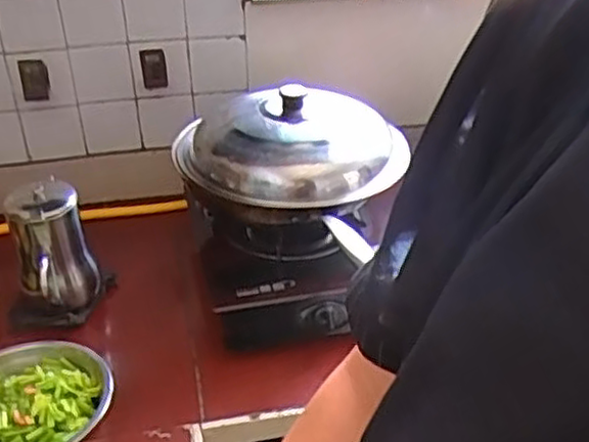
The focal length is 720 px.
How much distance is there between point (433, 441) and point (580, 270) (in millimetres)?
73

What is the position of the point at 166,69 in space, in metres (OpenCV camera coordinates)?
(-0.276, -0.326, 1.580)

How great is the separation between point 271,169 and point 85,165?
2.281ft

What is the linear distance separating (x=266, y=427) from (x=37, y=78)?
37.48 inches

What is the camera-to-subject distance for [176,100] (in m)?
1.650

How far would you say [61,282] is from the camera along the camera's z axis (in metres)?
1.173

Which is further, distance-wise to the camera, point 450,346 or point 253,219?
point 253,219

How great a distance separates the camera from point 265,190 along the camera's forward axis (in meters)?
1.115

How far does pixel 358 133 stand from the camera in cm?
117.6

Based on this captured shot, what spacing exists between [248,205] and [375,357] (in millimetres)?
777

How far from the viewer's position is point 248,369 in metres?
1.101

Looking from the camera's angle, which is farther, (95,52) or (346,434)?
(95,52)

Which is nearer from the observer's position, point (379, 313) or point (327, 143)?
point (379, 313)

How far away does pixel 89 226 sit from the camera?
1.562 metres

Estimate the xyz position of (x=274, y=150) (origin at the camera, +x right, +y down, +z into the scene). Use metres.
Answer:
(-0.031, -0.108, 1.128)

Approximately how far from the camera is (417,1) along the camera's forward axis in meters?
1.472

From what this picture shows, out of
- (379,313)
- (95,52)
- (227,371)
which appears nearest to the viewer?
(379,313)

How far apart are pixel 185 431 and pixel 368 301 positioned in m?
0.715

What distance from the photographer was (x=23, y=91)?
61.38 inches

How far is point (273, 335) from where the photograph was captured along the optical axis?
1113mm

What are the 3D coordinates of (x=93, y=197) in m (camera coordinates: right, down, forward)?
(-0.459, -0.052, 1.666)

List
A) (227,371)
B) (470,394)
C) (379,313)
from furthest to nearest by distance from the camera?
(227,371)
(379,313)
(470,394)

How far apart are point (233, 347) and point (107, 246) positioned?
1.561 feet
